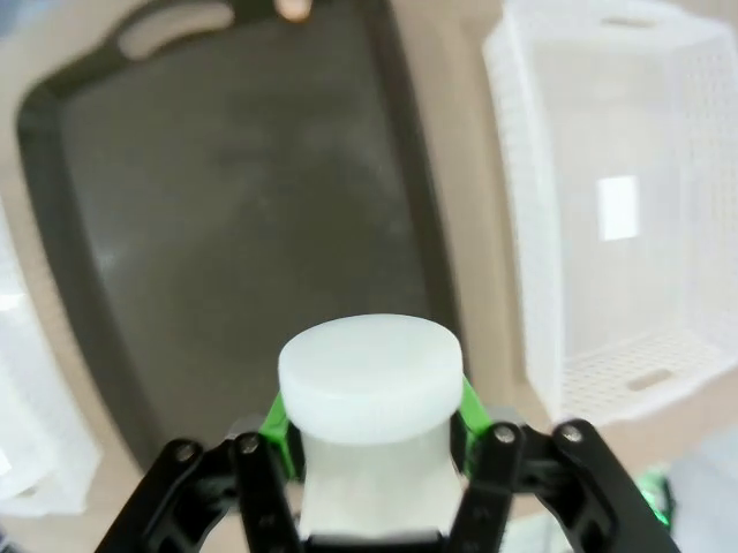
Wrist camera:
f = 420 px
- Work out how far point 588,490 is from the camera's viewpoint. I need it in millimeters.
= 86
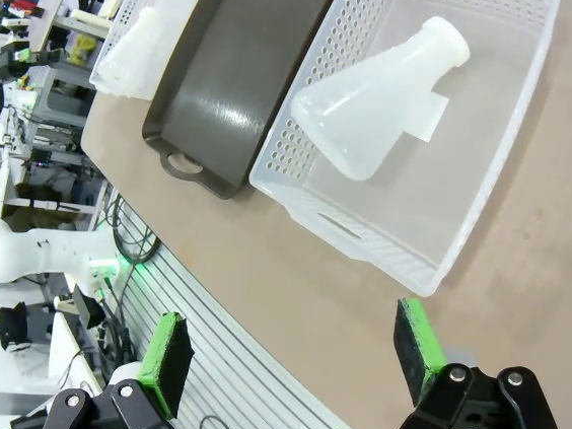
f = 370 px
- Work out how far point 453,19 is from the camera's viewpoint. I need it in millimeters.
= 329
